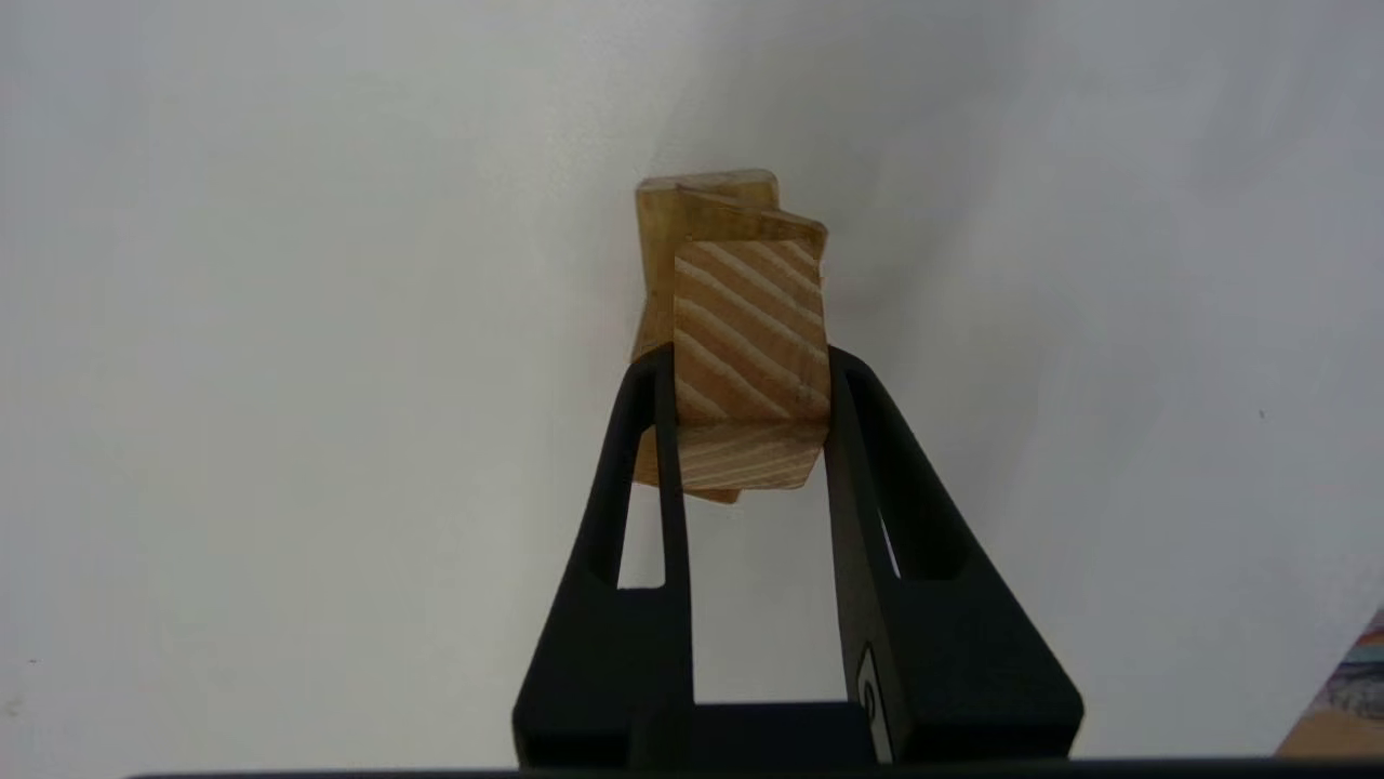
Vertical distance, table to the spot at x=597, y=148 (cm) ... 0
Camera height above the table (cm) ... 17
